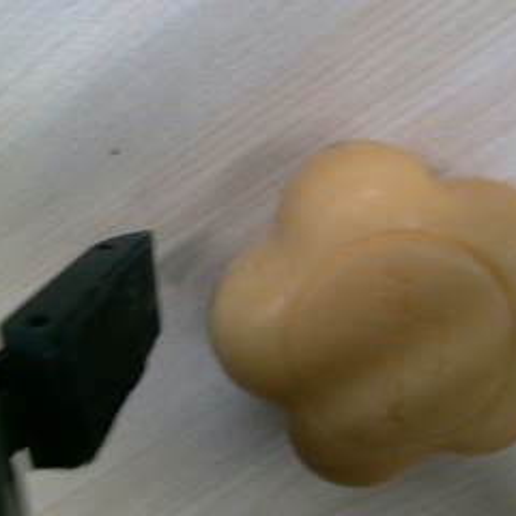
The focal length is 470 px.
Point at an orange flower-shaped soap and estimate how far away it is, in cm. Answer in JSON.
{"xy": [388, 304], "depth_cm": 7.6}
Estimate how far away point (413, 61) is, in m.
0.099
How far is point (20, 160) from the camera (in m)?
0.105
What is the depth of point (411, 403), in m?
0.080
